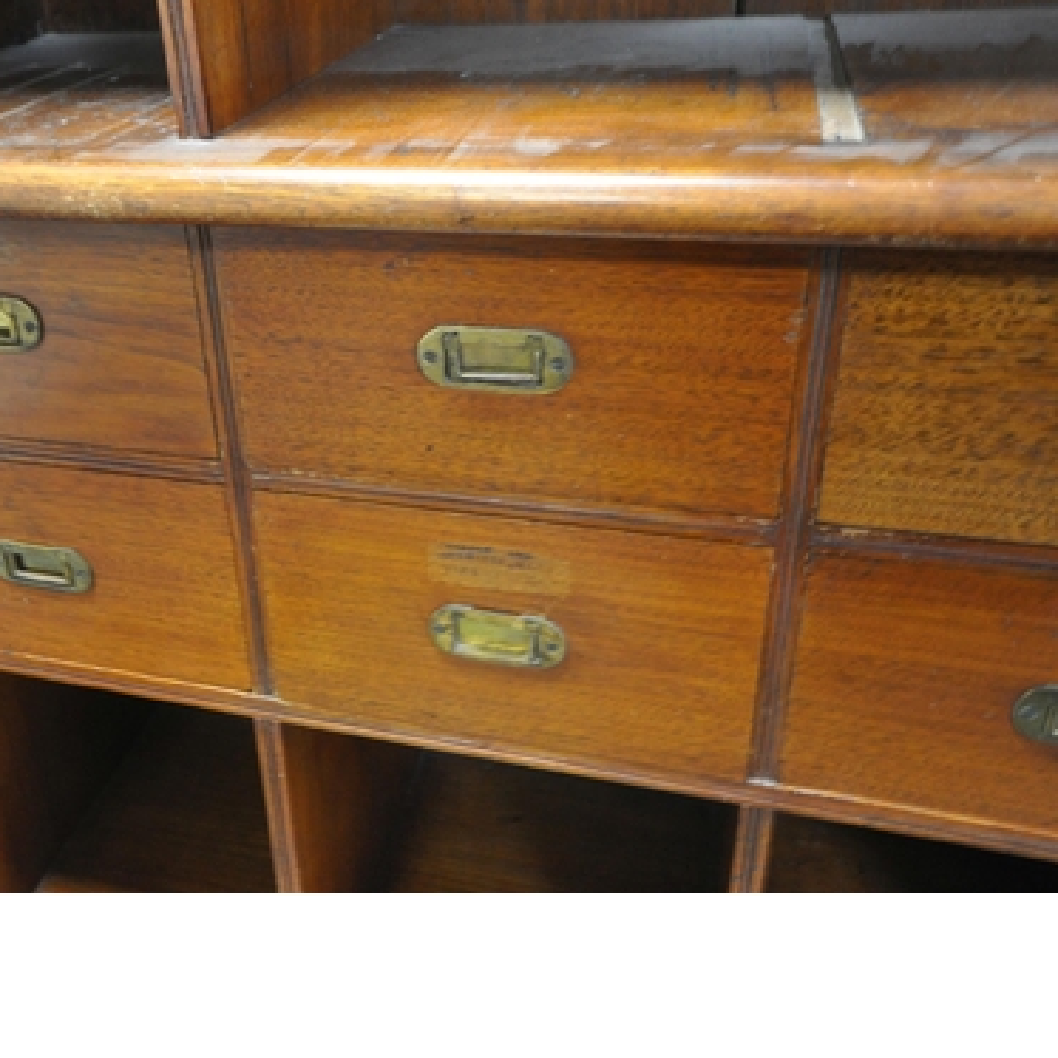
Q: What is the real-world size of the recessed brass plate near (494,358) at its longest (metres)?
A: Roughly 0.076 metres at its longest.
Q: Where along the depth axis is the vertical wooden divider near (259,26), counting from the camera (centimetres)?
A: 80.0 centimetres.
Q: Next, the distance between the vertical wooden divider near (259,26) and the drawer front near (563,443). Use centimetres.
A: Best guess: 27.2 centimetres.
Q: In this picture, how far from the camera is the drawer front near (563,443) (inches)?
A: 29.4 inches or so.
